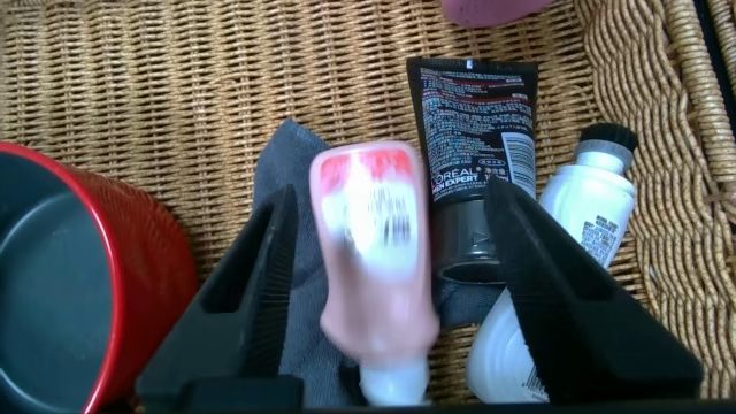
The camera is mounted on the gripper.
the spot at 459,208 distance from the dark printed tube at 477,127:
4.3 centimetres
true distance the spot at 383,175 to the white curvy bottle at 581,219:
9.7 centimetres
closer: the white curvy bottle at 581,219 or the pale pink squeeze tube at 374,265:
The pale pink squeeze tube
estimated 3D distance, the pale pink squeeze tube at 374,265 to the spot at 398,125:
10.5 centimetres
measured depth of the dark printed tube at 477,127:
17.4 centimetres
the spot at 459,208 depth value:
15.9 centimetres
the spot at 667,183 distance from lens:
17.2 centimetres
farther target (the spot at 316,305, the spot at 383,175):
The spot at 316,305
